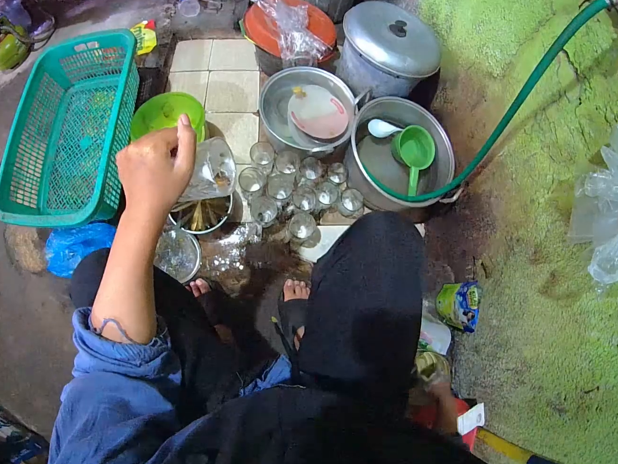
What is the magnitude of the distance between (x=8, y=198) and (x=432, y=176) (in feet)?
4.41

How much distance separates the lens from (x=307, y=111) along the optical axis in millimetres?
860

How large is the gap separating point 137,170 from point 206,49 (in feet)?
3.23

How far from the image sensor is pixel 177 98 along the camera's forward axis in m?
0.74

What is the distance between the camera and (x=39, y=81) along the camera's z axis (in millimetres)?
544

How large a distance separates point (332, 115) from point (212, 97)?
1.449 feet

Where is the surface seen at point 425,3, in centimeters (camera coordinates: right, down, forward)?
(47.6, -82.3, 77.7)

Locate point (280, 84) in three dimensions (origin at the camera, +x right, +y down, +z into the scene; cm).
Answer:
(-8.1, -46.8, 84.1)

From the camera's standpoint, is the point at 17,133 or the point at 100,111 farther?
the point at 100,111

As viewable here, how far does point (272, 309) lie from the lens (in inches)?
31.21

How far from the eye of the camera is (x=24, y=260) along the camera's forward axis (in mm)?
634

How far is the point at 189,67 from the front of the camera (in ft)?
3.01

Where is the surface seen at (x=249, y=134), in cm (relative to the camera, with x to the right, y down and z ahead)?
(-20.1, -33.3, 94.9)

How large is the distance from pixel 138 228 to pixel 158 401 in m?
0.20

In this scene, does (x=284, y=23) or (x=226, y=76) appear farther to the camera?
(x=226, y=76)

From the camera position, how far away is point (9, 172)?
0.50 metres

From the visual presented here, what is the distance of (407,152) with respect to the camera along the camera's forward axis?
0.96 m

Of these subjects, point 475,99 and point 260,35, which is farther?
point 260,35

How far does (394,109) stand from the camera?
84.7 cm

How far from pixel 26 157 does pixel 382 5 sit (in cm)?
124.5

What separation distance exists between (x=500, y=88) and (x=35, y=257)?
4.916 feet
